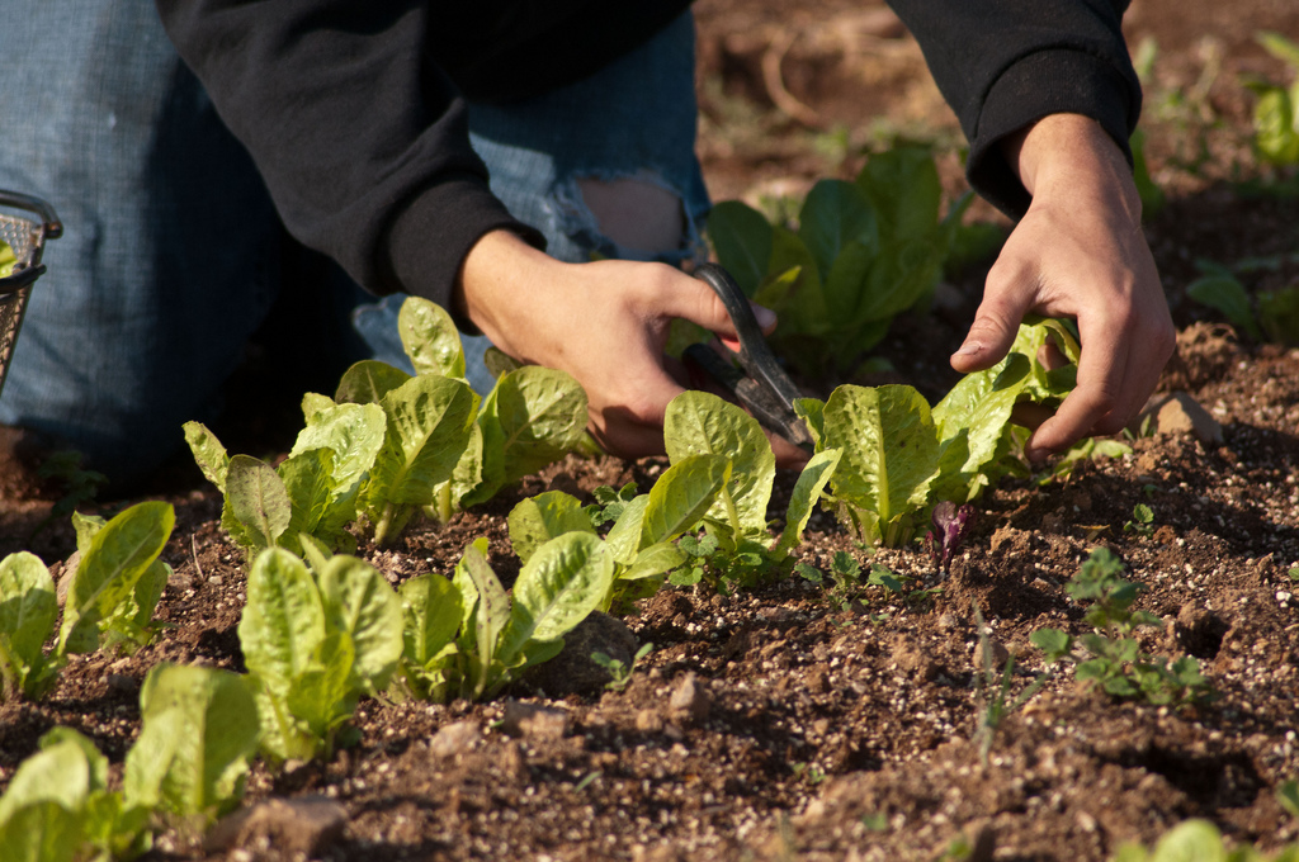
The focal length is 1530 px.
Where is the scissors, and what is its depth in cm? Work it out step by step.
Pixel: (752, 365)
Edge pixels: (699, 266), (808, 450)
Apparent span = √((808 − 699)² + (450 − 266)²) = 214 px
Real span ≈ 12.0 cm
Distance = focal length × real span / apparent span = 1530 × 12.0 / 214 = 85.8 cm
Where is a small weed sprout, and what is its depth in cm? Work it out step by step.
Pixel: (1119, 642)
Edge pixels: (1068, 587), (1177, 702)
Apparent span = √((1177 − 1068)² + (702 − 587)²) = 158 px
Real span ≈ 7.2 cm
Distance = focal length × real span / apparent span = 1530 × 7.2 / 158 = 69.7 cm
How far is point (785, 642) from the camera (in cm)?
76.1
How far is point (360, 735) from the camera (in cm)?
69.2
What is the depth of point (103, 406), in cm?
112.8
